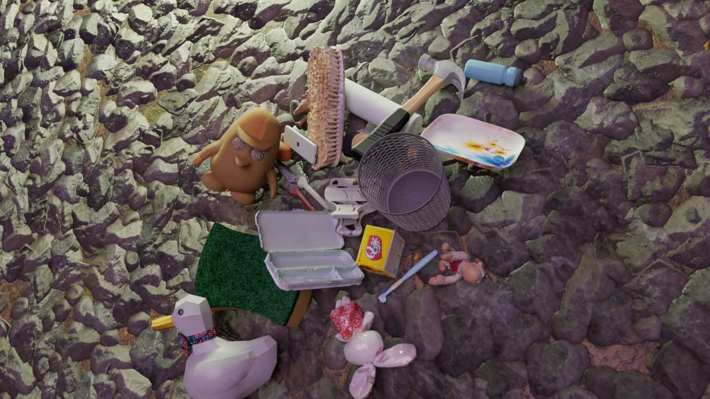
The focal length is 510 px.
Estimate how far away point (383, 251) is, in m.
0.99
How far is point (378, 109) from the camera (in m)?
1.11
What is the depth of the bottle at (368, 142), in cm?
111.0
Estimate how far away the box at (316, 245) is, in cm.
103.1
